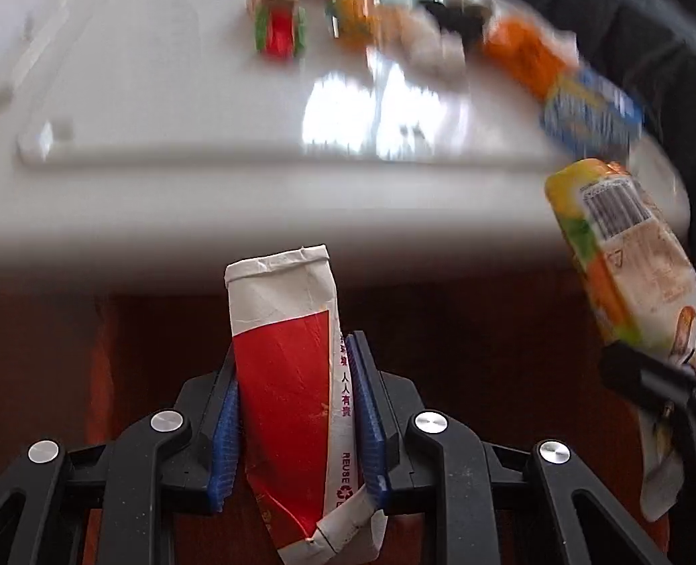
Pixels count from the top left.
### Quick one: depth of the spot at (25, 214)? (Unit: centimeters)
16.2

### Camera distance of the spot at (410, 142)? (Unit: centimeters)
25.2

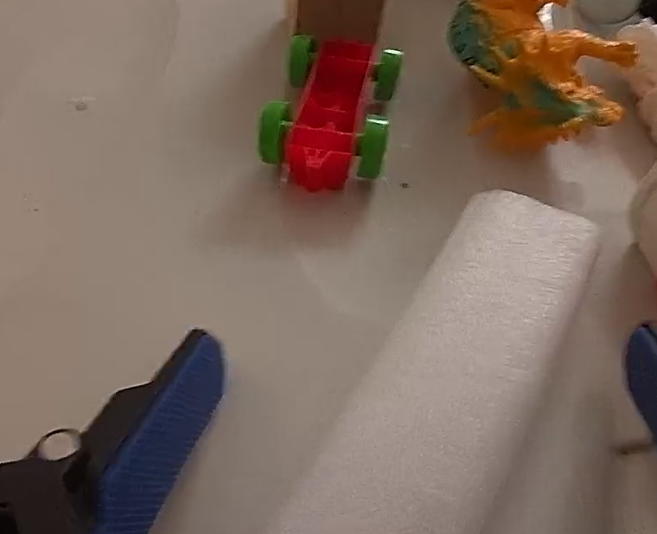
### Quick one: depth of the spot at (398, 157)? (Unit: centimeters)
16.4

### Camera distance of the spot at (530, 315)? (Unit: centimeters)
10.9

